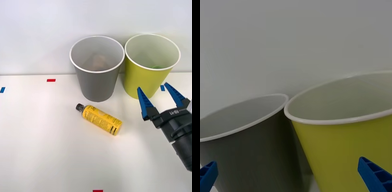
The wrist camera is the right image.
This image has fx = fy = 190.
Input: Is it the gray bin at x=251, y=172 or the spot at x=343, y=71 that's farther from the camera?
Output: the spot at x=343, y=71
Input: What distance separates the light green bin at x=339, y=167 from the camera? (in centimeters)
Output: approximately 23.3 cm
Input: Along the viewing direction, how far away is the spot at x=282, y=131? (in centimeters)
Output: approximately 31.1 cm
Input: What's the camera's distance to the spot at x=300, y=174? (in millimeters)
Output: approximately 368 mm
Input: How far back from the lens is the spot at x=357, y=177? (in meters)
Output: approximately 0.228 m
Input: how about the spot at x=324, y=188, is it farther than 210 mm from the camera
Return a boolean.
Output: true
